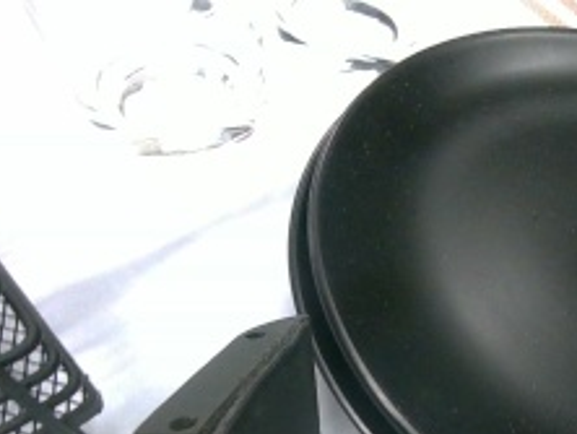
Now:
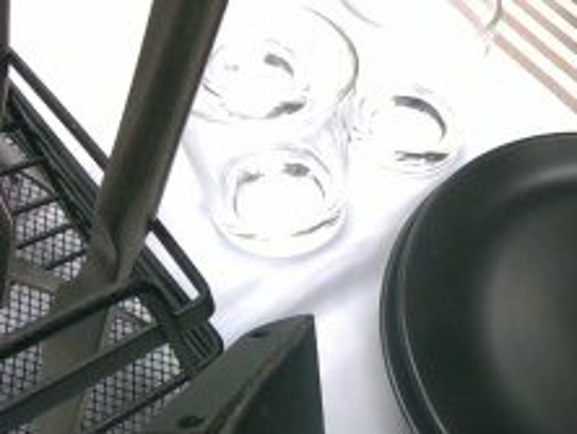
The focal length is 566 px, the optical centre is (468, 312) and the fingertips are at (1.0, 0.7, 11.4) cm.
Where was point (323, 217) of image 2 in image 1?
[232, 125]
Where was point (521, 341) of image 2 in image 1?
[482, 269]
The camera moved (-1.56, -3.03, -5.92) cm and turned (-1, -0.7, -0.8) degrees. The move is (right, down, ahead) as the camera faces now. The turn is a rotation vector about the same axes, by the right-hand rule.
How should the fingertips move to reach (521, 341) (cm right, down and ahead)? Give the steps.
Same point in image 1: (482, 269)
Lens distortion: small
Corrected for the turn = (482, 269) rotated by (1, 0.7, 0.8) degrees = (490, 259)
Disparity in y = 259 - 341 = -82 px
Pixels from centre = 259 - 312 = -53 px
Depth = (focal length · move down - pixels from centre · move ahead) / disparity = (566 · (-3.03) - (-53) · (-5.92)) / (-82) = (-1714.98 - 313.76) / (-82) = -2028.74 / (-82) = 24.7 cm
Right of the camera = (x - centre x) · depth / focal length = (521 - 468) · 24.7 / 566 = 2.3 cm
Down from the camera = (y - centre y) · depth / focal length = (341 - 312) · 24.7 / 566 = 1.3 cm
Offset = (right, down, depth) - fingertips = (2.3, 1.3, 24.7) - (1.0, 0.7, 11.4) = (1.3, 0.6, 13.3) cm
Between the fingers? no
